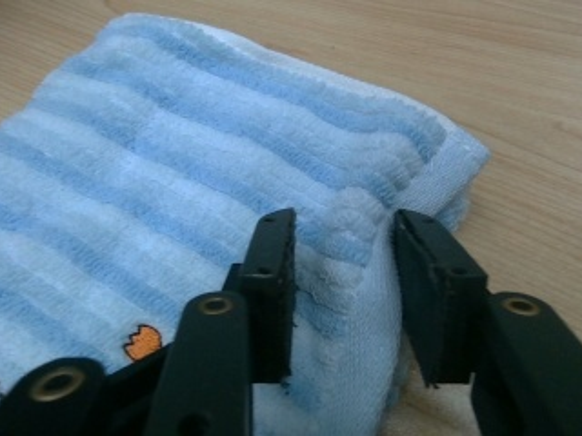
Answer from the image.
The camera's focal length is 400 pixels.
Q1. For the towel at (110, 137) and the spot at (481, 353), how much farther from the camera is the first, in cm? No need to be exact. Use a full sentence.
A1. The depth of the towel at (110, 137) exceeds that of the spot at (481, 353) by 6 centimeters.

Q2. Of the spot at (497, 211) and the spot at (242, 300), which sits deeper in the scene? Use a full sentence.
A2. Of the spot at (497, 211) and the spot at (242, 300), the one farther from the camera is the spot at (497, 211).

Q3. Are the camera and the spot at (151, 138) less than 30 centimeters apart? (Y/N)
A3. Y

Q4. please estimate depth for the spot at (295, 233)
Use cm. No need to be exact. Use a full sentence.
A4. The distance from the camera to the spot at (295, 233) is 9 centimeters.

Q5. How far from the camera would you say the spot at (277, 378) is, in cm? No need to be exact. Use a full sentence.
A5. The photo places the spot at (277, 378) at a depth of 7 centimeters.

Q6. I'd like the distance from the camera to the spot at (246, 99). Use cm. No need to be exact. Use a full sentence.
A6. From the viewpoint of this photo, the spot at (246, 99) is 13 centimeters away.

